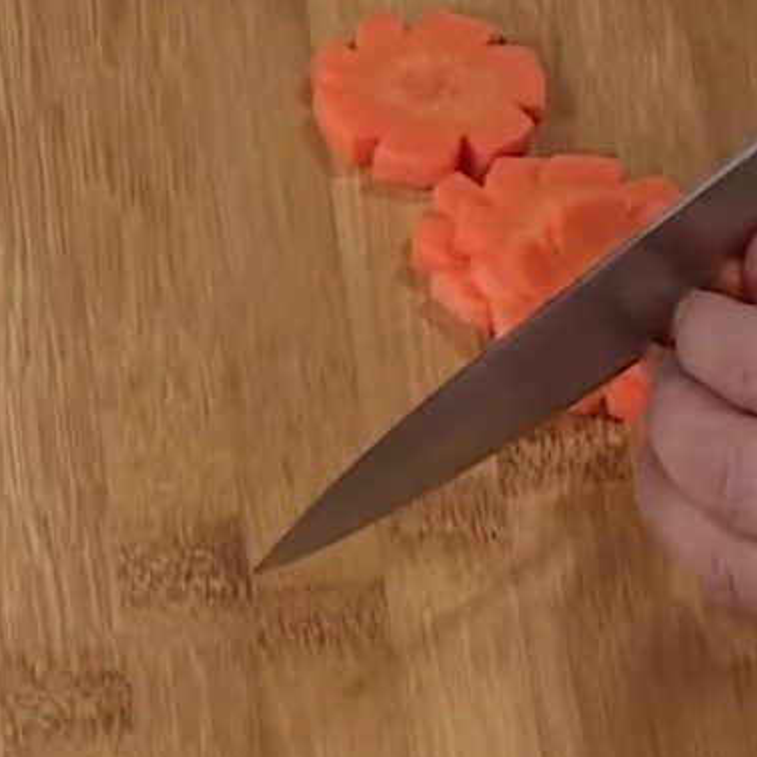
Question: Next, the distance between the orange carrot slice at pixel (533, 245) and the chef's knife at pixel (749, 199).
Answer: Approximately 4.8 cm.

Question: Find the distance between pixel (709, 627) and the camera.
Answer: Approximately 78.2 cm.

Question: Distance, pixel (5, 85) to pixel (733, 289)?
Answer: Approximately 15.0 cm.

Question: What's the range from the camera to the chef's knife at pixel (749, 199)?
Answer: Approximately 76.3 cm.

